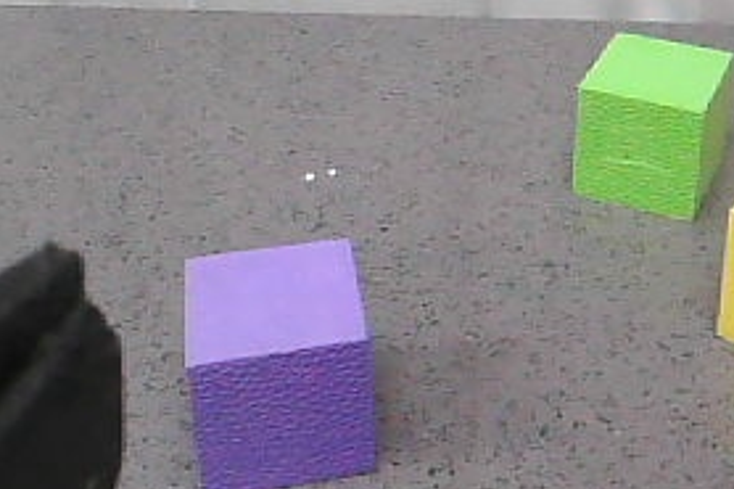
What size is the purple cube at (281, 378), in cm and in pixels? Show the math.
Physical size ≈ 8.1 cm
Edges: (265, 250), (295, 481)
Size in pixels = √((295 - 265)² + (481 - 250)²) = 233 px
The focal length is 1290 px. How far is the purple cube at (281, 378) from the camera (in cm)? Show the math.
Distance = focal length · physical size / size in pixels = 1290 · 8.1 / 233 = 44.8 cm
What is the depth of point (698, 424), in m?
0.487
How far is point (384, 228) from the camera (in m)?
0.593
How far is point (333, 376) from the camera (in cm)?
43.9
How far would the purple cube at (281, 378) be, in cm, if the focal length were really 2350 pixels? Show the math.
Distance = focal length · physical size / size in pixels = 2350 · 8.1 / 233 = 81.7 cm
